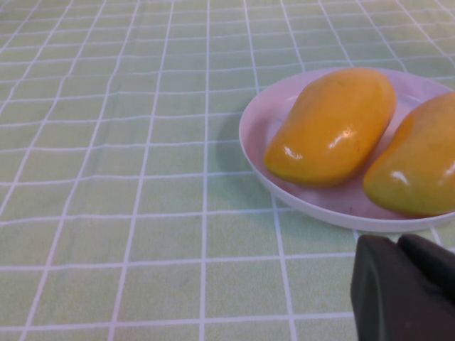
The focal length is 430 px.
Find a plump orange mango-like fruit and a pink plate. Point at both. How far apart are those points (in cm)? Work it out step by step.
Plump orange mango-like fruit: pixel (338, 118), depth ≈ 27.9 cm
Pink plate: pixel (343, 205), depth ≈ 29.1 cm
Difference across the image ≈ 5.8 cm
Depth difference = 29.1 - 27.9 = 1.2 cm
Distance = √(difference across the image² + depth difference²) = √(5.8² + 1.2²) = 5.9 cm
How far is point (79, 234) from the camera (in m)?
0.289
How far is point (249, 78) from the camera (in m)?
0.432
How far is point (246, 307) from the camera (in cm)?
24.2
